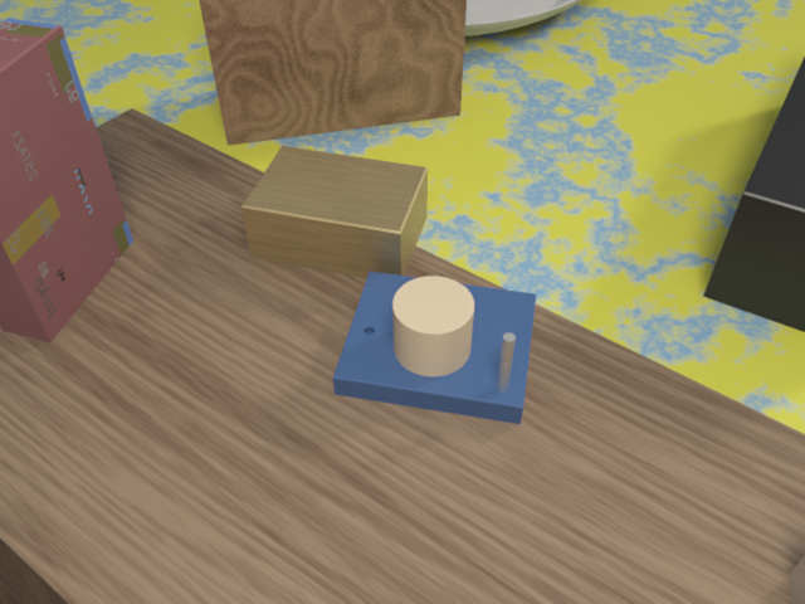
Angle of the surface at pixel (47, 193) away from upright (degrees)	0
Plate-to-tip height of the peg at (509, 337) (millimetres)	31
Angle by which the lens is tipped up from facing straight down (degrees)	45
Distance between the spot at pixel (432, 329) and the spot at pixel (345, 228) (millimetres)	81
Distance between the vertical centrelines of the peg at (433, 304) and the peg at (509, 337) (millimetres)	36
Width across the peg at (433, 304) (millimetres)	33
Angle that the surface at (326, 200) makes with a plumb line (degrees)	90
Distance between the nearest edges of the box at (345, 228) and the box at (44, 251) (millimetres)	64
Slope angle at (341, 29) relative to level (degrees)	90
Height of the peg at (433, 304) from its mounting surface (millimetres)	26
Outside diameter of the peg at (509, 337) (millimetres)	5
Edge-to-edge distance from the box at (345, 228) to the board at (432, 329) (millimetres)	5
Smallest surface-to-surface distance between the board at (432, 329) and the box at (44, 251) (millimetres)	129
